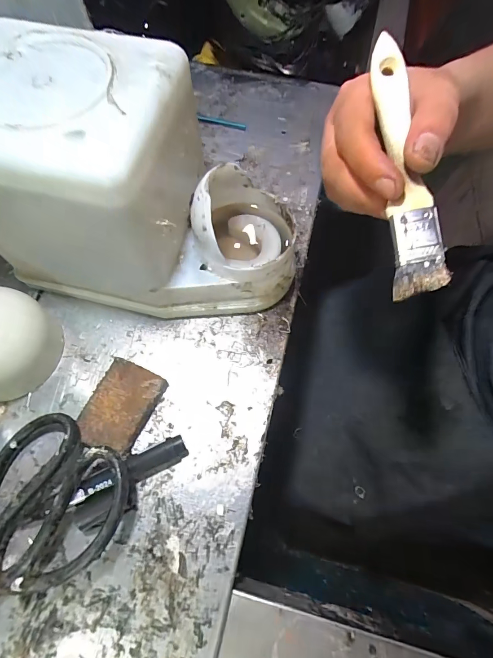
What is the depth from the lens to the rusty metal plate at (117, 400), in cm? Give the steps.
Edges: (143, 367), (95, 447)
Physical size parallel to the image plane ≈ 7.5 cm
Apparent size = √((143 - 95)² + (447 - 367)²) = 93 px
Focal length ≈ 350 px
Depth = focal length × physical size / apparent size = 350 × 7.5 / 93 = 28.2 cm
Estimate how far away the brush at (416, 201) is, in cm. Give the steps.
Edges: (387, 32), (415, 295)
Physical size parallel to the image plane ≈ 14.8 cm
Apparent size = √((415 - 387)² + (295 - 32)²) = 264 px
Depth = focal length × physical size / apparent size = 350 × 14.8 / 264 = 19.6 cm
